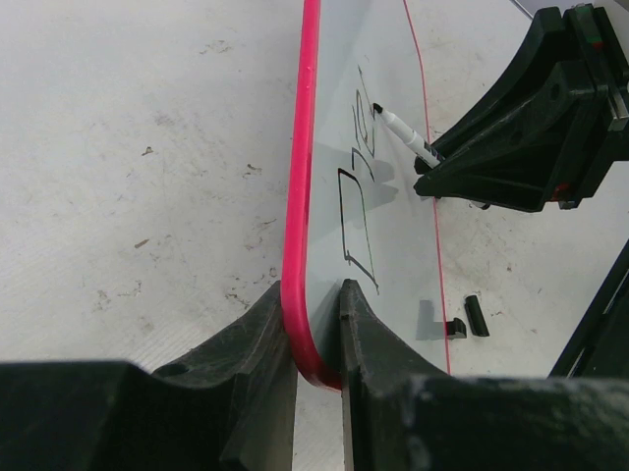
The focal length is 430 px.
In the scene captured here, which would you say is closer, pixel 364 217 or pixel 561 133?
pixel 364 217

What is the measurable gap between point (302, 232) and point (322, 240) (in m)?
0.015

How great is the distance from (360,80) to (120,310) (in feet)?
0.818

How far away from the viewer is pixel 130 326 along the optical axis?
329mm

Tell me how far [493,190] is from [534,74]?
0.073 meters

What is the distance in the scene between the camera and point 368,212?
0.616 feet

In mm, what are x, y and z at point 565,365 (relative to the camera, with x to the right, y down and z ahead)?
(263, 136, 429)

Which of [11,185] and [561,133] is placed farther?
[11,185]

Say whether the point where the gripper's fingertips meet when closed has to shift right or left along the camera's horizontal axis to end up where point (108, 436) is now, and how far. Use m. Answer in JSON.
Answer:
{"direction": "left", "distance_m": 0.016}

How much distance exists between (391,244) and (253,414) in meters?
0.165

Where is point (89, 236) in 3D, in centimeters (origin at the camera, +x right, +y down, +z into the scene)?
(-18.0, 0.1, 34.8)

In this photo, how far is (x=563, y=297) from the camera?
46.4cm

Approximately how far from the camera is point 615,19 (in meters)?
0.181

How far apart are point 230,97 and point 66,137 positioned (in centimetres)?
15.7

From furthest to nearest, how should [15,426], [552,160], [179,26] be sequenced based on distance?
[179,26] > [552,160] > [15,426]

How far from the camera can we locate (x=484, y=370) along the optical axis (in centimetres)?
39.8

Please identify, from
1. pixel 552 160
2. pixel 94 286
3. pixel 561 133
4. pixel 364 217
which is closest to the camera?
pixel 364 217

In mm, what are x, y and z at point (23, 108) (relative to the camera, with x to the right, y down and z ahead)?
(-253, -111, 377)

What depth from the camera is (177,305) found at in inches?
13.57

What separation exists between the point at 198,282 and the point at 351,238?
229 millimetres

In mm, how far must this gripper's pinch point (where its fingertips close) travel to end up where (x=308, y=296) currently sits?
33

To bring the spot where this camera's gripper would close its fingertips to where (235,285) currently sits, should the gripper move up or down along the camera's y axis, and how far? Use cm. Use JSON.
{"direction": "down", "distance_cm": 2.3}

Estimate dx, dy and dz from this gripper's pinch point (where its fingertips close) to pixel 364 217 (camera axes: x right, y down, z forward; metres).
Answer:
(0.020, -0.027, 0.031)

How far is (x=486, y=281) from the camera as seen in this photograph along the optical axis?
443 mm

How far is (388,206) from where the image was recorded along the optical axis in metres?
0.228

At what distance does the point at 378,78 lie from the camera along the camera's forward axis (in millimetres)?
250

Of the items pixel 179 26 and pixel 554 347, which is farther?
pixel 179 26
